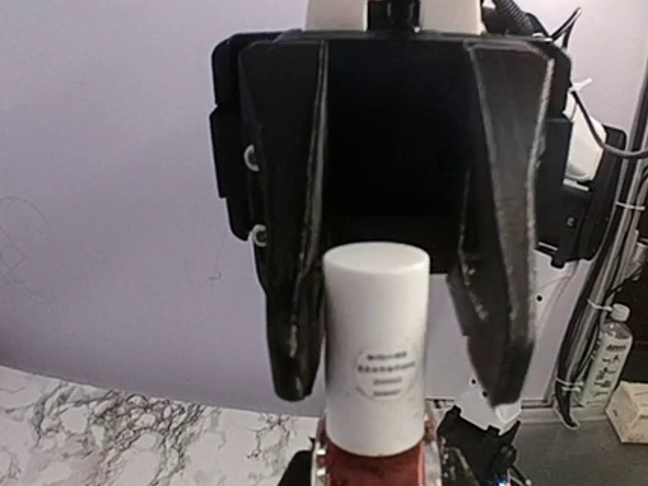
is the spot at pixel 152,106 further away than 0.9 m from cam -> no
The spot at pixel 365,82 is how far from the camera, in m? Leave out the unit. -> 0.124
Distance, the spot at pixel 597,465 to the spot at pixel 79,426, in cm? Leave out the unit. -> 72.1
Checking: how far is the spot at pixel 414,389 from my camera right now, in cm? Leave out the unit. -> 7.4
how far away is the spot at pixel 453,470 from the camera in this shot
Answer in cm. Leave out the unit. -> 7.7
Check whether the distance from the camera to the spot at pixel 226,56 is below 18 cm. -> yes
